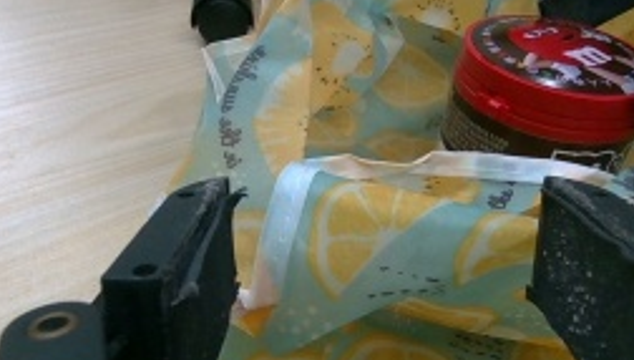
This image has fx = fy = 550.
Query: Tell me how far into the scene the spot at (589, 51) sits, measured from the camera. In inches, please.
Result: 6.7 in
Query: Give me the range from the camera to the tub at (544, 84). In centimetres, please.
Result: 15.4 cm
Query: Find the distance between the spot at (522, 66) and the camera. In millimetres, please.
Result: 161 mm
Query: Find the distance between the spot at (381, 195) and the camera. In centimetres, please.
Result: 12.0 cm
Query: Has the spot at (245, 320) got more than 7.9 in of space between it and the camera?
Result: no
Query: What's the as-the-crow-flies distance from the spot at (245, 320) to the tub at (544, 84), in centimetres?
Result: 10.6 cm
